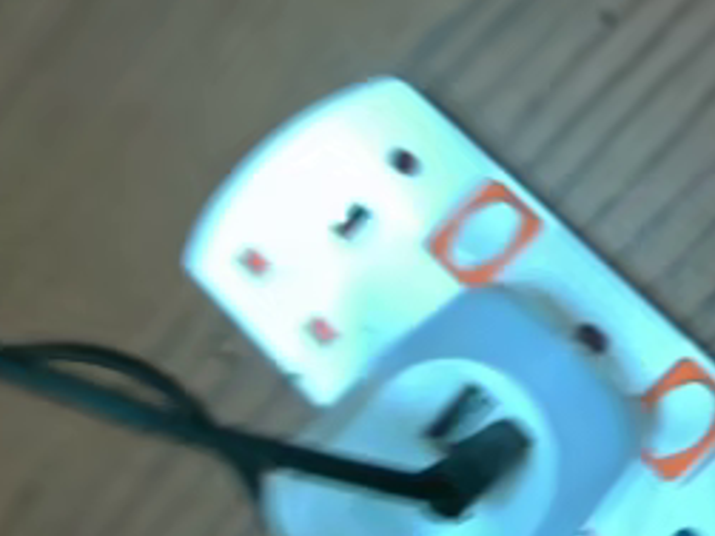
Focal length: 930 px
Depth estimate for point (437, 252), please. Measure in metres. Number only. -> 0.198
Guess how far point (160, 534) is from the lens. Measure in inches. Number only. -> 9.8
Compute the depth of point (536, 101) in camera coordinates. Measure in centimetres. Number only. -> 21.8
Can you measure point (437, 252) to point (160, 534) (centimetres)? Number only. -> 11.5
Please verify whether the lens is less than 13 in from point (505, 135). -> yes
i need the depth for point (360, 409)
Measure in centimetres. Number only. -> 16.9
